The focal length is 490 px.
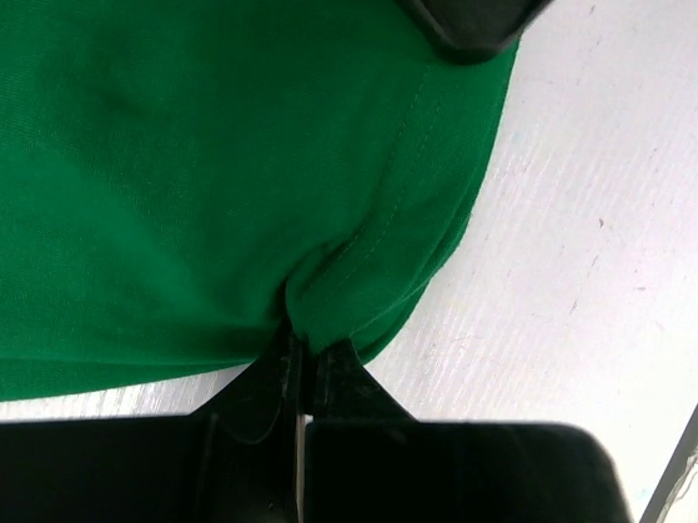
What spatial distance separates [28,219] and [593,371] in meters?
0.190

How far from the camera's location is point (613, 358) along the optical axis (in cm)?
18.3

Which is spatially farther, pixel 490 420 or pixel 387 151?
pixel 490 420

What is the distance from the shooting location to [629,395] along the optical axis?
188 millimetres

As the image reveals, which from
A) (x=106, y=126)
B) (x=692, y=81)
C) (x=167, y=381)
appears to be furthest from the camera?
(x=692, y=81)

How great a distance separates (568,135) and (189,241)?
123mm

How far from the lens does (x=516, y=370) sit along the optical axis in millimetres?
174

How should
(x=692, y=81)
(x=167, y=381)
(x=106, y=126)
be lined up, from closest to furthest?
(x=106, y=126), (x=167, y=381), (x=692, y=81)

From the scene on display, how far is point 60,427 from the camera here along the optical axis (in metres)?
0.032

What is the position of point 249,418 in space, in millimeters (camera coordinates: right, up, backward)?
(-16, -24, -75)

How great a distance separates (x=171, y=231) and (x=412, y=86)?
0.238ft

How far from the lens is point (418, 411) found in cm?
16.8

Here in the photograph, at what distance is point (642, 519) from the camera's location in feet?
0.667

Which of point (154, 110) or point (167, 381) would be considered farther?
point (167, 381)

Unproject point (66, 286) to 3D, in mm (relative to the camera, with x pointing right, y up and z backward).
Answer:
(-75, -7, -126)

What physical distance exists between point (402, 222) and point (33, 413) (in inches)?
4.79

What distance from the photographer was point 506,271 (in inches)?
6.49

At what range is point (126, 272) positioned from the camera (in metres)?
0.128

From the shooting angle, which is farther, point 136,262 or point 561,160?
point 561,160

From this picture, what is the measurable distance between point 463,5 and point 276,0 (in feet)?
0.170

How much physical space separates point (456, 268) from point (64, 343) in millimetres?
118

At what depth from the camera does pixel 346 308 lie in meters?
0.130

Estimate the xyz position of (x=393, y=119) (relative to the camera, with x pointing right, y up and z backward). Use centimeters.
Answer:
(1.2, 3.7, -12.8)
